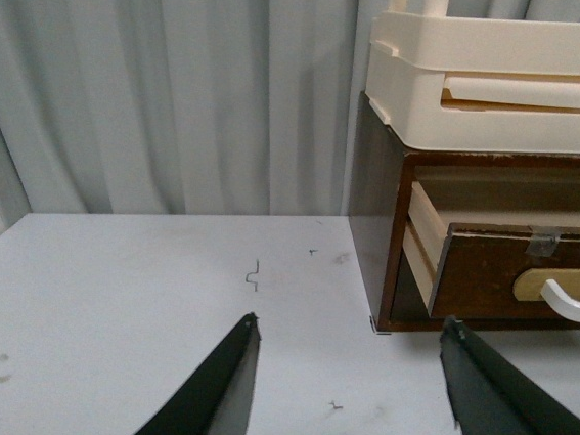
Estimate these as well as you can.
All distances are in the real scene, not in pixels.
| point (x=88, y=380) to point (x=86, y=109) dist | 15 inches. |
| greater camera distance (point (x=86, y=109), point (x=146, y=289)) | Point (x=86, y=109). |
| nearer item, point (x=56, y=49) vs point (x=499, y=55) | Point (x=499, y=55). |
